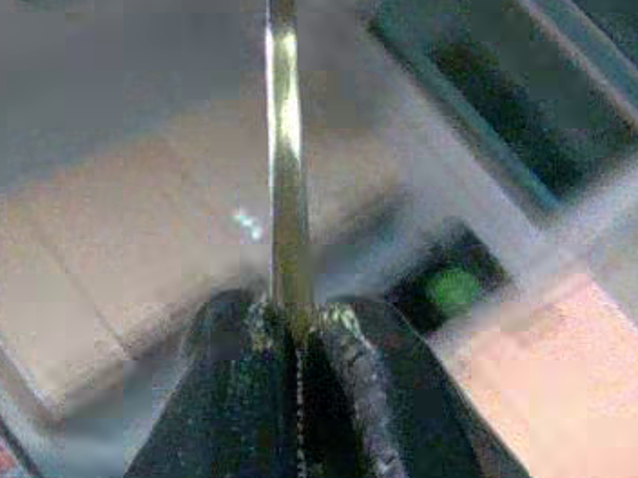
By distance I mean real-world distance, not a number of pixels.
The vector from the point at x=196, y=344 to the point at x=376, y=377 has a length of 0.9 inches.
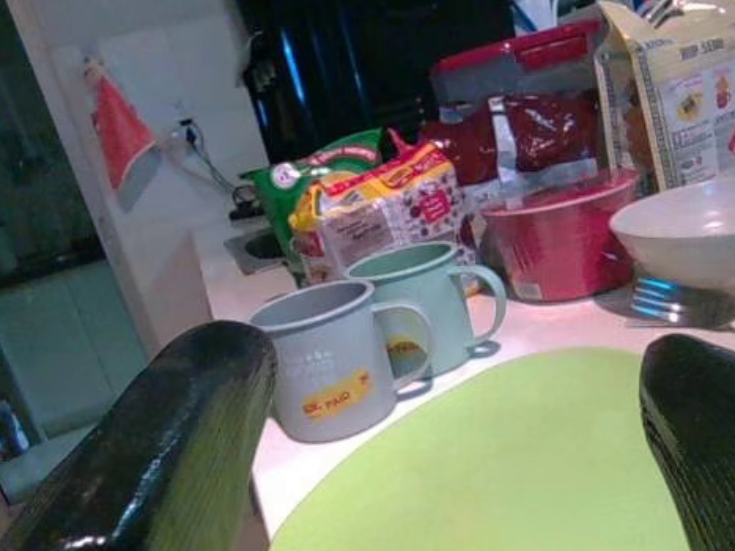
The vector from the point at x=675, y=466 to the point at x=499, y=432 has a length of 10.1 inches.
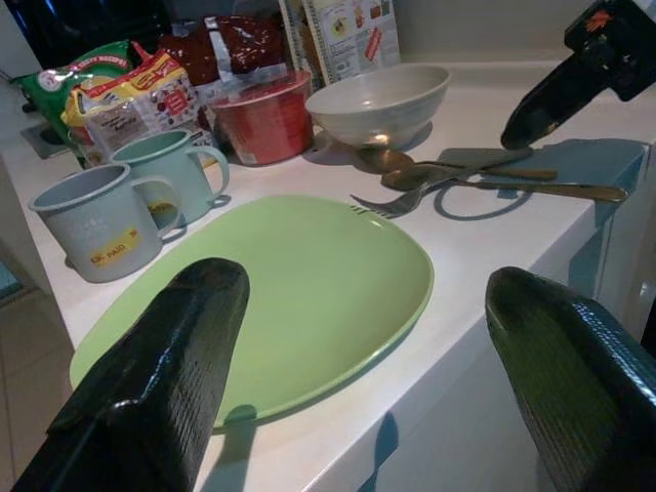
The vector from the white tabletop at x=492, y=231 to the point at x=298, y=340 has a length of 6.3 inches.
